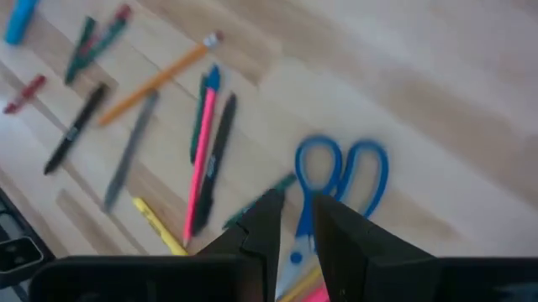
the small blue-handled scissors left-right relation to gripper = right
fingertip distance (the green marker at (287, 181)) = 13.7 centimeters
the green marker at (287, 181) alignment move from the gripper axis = right: 0.4 centimeters / down: 5.4 centimeters
